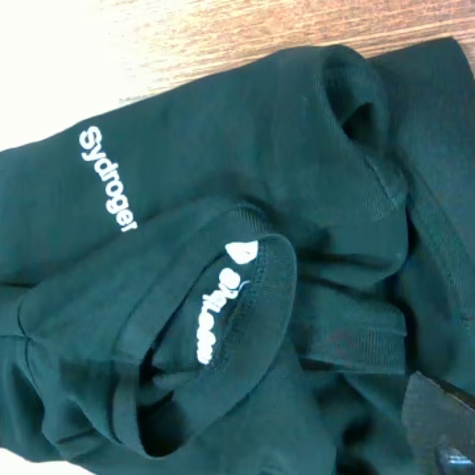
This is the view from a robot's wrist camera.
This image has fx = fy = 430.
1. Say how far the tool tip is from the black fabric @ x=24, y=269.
18.3 cm
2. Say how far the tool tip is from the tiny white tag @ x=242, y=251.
9.1 cm
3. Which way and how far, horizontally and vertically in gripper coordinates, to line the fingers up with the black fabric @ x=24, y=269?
left 10.7 cm and down 4.7 cm
